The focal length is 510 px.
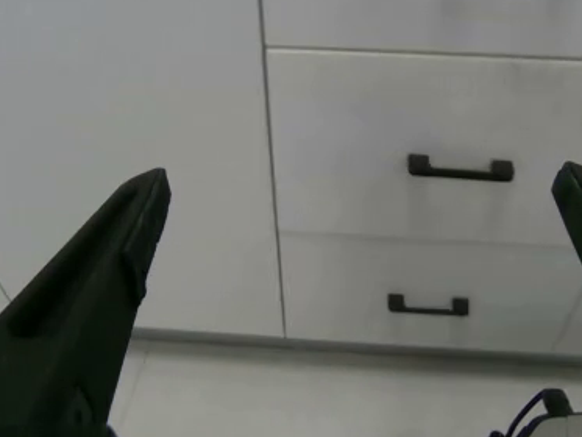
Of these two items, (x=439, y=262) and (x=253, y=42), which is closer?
(x=253, y=42)

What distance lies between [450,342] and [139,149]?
46.5 centimetres

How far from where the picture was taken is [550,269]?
0.573 m

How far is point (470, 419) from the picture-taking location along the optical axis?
2.373 ft

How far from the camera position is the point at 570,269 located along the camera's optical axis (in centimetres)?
57.0

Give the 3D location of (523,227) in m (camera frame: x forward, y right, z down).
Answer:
(0.535, 0.252, 0.009)

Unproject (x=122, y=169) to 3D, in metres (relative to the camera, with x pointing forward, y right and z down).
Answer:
(0.554, -0.176, -0.052)

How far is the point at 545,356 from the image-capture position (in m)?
0.747

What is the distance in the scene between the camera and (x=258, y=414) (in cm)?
74.7

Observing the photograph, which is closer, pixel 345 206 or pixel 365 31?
pixel 365 31

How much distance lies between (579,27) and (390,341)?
1.471ft

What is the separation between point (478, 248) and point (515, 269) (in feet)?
0.190

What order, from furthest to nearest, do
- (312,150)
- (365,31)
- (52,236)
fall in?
(52,236) → (312,150) → (365,31)

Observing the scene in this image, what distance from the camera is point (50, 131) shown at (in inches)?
21.03

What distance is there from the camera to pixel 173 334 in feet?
2.672

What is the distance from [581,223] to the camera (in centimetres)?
11.3

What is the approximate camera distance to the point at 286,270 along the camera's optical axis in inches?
24.62

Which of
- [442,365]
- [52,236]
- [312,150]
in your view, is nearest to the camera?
[312,150]

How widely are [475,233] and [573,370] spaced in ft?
1.276

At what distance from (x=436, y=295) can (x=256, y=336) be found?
0.260 m

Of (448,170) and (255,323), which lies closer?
(448,170)

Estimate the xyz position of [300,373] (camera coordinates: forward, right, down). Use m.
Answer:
(0.784, 0.016, 0.237)

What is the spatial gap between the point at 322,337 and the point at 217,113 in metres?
0.358
